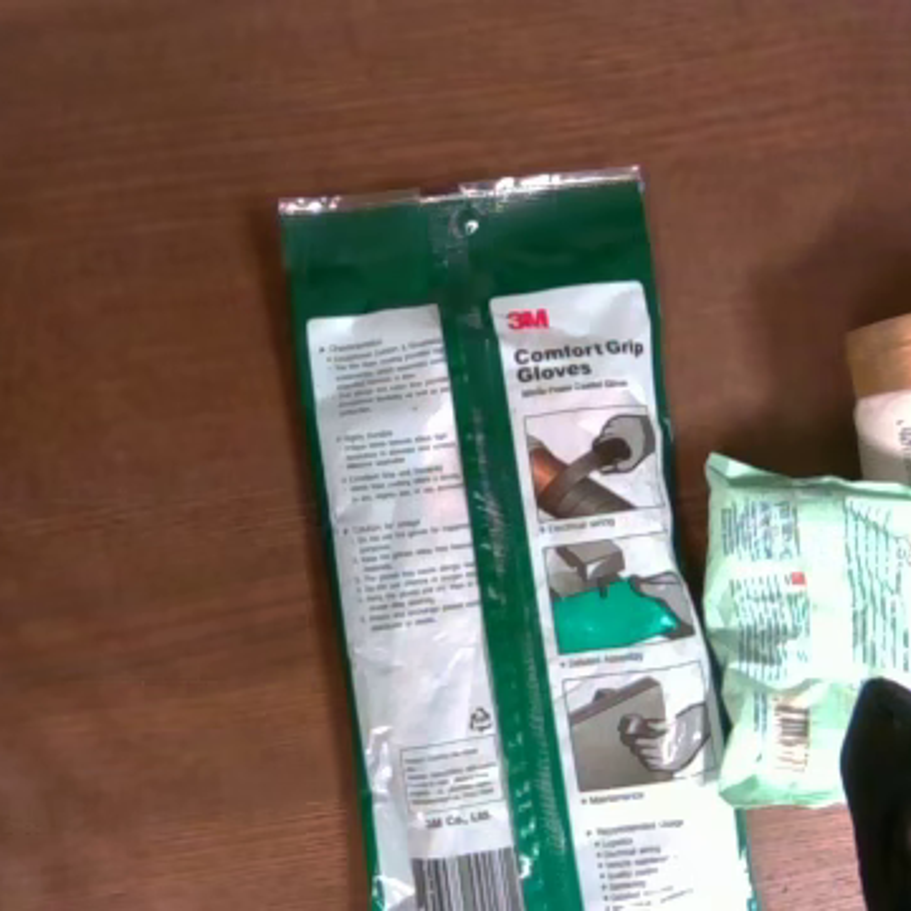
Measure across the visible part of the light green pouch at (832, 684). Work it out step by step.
Real span: about 11.2 cm
Opposite edges: (832, 479), (832, 800)
Span in pixels = 800 - 479 = 321 px
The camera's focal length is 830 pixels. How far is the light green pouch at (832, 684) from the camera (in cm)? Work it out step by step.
Depth = focal length * real span / span in pixels = 830 * 11.2 / 321 = 29.0 cm
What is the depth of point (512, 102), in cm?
33.6
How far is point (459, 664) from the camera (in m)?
0.294
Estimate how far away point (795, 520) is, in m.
0.284
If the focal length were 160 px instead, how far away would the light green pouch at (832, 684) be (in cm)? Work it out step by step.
Depth = focal length * real span / span in pixels = 160 * 11.2 / 321 = 5.6 cm
